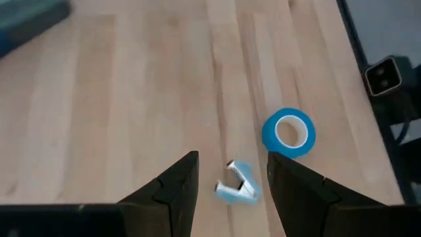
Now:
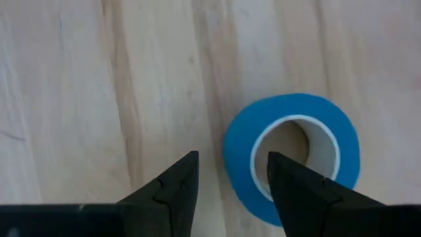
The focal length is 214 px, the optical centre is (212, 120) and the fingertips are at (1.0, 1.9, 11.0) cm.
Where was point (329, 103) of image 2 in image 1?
[300, 111]
